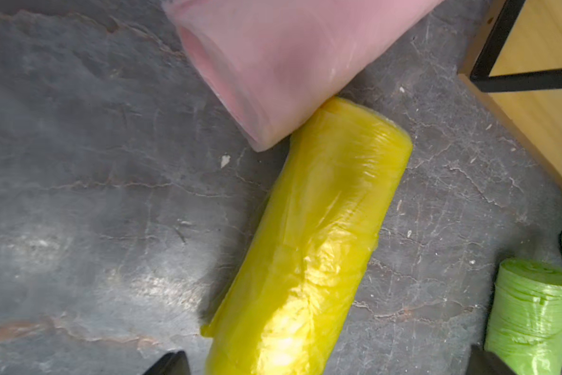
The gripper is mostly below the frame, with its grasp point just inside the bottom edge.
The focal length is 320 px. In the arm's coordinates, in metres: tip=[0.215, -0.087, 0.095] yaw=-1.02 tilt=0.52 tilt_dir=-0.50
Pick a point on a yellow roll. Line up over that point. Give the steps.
Yellow roll: pixel (307, 262)
Spot straight below the gripper: (278, 302)
Gap right in the image ≈ 0.013 m
Gap up in the image ≈ 0.015 m
Image right, in the arm's axes = (cos(yaw), sin(yaw)) = (cos(-1.02), sin(-1.02)) = (0.523, -0.852)
Image up, in the arm's axes = (-sin(yaw), cos(yaw)) = (0.852, 0.523)
Move = gap right × image right + gap up × image up = 0.013 × (0.523, -0.852) + 0.015 × (0.852, 0.523) = (0.020, -0.003) m
Goal = tip + move = (0.215, -0.087) + (0.020, -0.003) = (0.235, -0.090) m
Distance to move = √(0.020² + (-0.003)²) = 0.02022 m
Lined up to begin with (within 0.02 m)? 0.02022 ≥ 0.02, so no
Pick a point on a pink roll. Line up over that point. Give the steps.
Pink roll: pixel (322, 14)
Spot straight below the gripper: (278, 302)
Gap right in the image ≈ 0.018 m
Gap up in the image ≈ 0.103 m
Image right, in the arm's axes = (cos(yaw), sin(yaw)) = (cos(-1.02), sin(-1.02)) = (0.523, -0.852)
Image up, in the arm's axes = (-sin(yaw), cos(yaw)) = (0.852, 0.523)
Move = gap right × image right + gap up × image up = 0.018 × (0.523, -0.852) + 0.103 × (0.852, 0.523) = (0.097, 0.039) m
Goal = tip + move = (0.215, -0.087) + (0.097, 0.039) = (0.312, -0.048) m
Distance to move = √(0.097² + 0.039²) = 0.105 m
Lined up to begin with (within 0.02 m)? 0.105 ≥ 0.02, so no
